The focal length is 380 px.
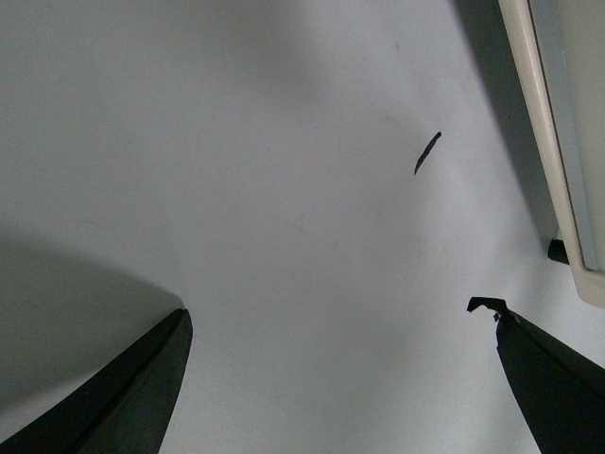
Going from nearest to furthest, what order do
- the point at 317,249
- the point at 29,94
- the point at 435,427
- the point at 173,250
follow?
the point at 29,94 < the point at 173,250 < the point at 317,249 < the point at 435,427

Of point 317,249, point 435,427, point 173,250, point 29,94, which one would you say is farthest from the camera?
point 435,427

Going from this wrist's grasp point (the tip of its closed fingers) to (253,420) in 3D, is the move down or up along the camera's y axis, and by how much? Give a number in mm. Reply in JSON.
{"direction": "down", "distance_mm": 39}

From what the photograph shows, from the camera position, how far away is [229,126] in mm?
98

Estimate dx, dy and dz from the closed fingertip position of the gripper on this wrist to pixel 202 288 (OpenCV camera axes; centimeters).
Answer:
(-3.6, -0.6, 0.0)

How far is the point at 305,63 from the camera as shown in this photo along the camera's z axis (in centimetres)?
10.8

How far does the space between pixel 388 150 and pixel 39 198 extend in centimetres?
10.8

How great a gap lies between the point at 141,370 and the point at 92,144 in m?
0.048

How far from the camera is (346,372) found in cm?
15.0

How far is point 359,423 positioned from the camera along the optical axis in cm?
16.3

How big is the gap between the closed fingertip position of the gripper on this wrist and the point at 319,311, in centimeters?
3.1

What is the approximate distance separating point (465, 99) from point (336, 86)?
7.8cm

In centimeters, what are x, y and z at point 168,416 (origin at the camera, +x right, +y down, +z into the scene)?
(-3.1, 4.3, 8.7)

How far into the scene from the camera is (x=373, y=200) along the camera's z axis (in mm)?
139

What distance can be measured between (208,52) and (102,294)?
0.205 feet

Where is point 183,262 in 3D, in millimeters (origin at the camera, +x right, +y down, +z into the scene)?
(-31, 8, 97)

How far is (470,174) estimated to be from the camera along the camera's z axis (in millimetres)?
180

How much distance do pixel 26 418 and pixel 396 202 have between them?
129 millimetres

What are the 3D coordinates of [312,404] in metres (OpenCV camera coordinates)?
(0.004, 0.064, 0.140)

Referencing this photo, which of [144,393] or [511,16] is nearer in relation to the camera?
[144,393]

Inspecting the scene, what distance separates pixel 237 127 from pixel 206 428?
8.7cm

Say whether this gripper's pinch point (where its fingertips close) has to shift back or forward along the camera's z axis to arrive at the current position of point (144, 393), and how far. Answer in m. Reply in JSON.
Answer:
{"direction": "back", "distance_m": 0.026}

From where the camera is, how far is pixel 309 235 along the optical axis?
4.81 inches

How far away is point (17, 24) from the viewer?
69 mm

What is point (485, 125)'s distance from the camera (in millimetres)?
181

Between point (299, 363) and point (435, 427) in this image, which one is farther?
point (435, 427)

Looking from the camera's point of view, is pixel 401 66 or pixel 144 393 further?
pixel 401 66
